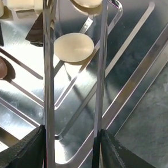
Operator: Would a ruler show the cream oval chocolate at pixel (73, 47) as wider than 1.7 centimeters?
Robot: yep
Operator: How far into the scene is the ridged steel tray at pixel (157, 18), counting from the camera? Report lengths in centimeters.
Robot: Estimated at 23.0 centimeters.
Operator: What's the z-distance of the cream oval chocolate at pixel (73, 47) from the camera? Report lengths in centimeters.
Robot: Its depth is about 21.6 centimeters.
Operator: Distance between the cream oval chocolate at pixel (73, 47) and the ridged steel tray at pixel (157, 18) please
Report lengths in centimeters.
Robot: Just about 9.3 centimeters.
